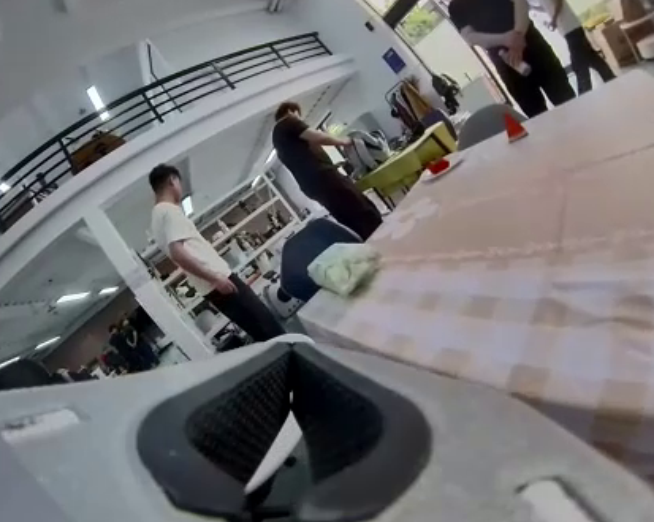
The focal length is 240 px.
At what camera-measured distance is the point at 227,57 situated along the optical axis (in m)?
2.778

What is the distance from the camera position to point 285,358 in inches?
3.94

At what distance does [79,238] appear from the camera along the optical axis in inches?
83.37

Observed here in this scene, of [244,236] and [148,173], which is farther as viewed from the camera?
[244,236]

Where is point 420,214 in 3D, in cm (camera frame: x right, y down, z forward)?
(21.1, -10.0, 52.2)

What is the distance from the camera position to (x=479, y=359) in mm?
189

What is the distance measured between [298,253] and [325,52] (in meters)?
4.803

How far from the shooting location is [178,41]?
245.8 centimetres

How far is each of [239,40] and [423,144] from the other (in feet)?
12.681

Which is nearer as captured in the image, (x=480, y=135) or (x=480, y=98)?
(x=480, y=135)

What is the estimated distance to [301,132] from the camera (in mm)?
1573

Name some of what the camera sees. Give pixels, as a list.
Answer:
- table [575, 245]

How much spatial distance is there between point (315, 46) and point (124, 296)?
6.528m

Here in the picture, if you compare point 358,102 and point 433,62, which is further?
point 358,102

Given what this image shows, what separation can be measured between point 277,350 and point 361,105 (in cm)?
526.0

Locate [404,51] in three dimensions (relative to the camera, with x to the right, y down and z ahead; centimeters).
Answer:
(146.4, -345.9, 310.7)

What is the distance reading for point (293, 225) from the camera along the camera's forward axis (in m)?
3.130

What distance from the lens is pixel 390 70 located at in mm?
3465
